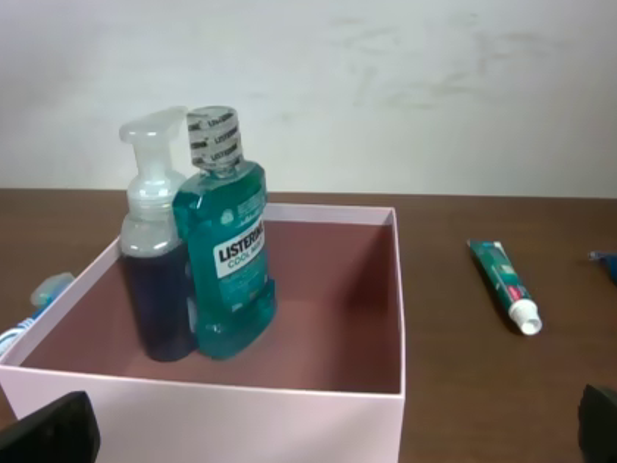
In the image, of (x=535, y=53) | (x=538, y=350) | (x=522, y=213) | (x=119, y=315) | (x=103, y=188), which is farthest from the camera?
(x=103, y=188)

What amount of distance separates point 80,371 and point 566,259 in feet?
1.448

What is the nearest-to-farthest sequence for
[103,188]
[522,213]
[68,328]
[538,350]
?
[68,328] < [538,350] < [522,213] < [103,188]

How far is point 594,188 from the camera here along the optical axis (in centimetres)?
59.8

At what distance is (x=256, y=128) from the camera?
603 millimetres

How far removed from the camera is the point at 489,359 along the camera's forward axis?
350 mm

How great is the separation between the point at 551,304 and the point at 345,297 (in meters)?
0.180

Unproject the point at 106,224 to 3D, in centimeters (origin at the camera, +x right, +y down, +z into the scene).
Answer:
(-23.6, -0.8, 56.5)

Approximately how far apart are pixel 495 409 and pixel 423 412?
0.048 metres

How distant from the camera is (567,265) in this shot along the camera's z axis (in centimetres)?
46.2

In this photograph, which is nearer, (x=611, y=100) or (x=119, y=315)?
(x=119, y=315)

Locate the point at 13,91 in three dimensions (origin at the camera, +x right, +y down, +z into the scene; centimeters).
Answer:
(-36.7, -17.4, 60.8)

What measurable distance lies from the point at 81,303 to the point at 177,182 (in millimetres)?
94

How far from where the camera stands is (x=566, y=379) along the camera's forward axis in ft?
1.076

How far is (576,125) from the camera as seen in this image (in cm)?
56.2

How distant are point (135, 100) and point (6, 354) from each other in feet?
1.429

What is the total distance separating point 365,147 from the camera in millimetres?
602

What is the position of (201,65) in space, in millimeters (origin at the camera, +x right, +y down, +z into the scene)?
(-125, -196, 572)

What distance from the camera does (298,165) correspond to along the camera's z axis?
0.621m

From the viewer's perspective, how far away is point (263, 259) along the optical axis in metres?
0.361

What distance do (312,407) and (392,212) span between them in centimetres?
19.1

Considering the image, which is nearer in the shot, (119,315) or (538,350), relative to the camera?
(119,315)

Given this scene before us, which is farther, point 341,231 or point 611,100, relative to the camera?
point 611,100
